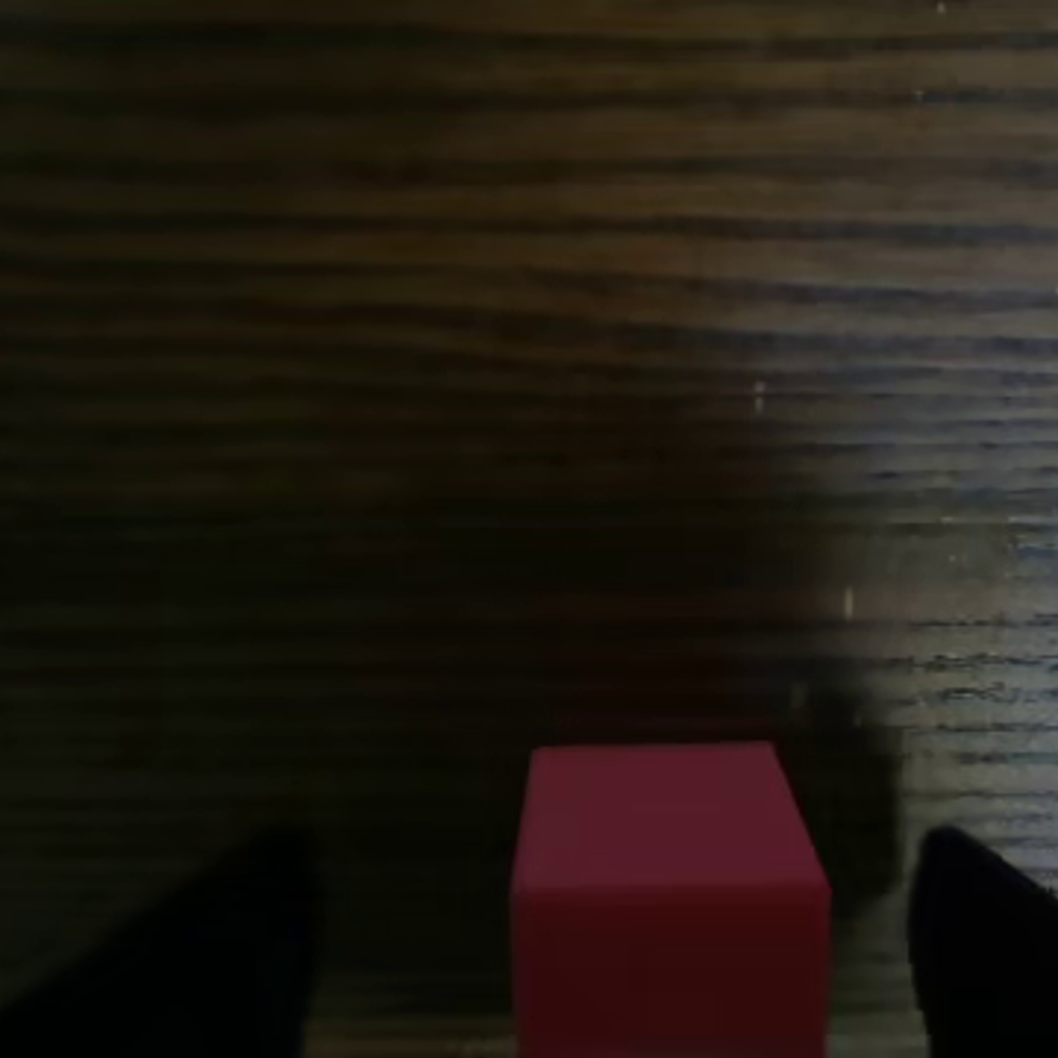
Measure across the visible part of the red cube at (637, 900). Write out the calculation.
Real size ≈ 2.4 cm
Opposite edges: (512, 900), (827, 900)
Size in pixels = 827 - 512 = 315 px
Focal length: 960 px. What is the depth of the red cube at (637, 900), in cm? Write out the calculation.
Distance from the camera = focal length × real size / size in pixels = 960 × 2.4 / 315 = 7.3 cm
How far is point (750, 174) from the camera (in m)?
0.09
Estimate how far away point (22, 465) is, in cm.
9.7
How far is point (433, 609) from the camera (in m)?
0.10
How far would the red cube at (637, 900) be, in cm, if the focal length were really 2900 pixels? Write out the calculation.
Distance from the camera = focal length × real size / size in pixels = 2900 × 2.4 / 315 = 22.1 cm
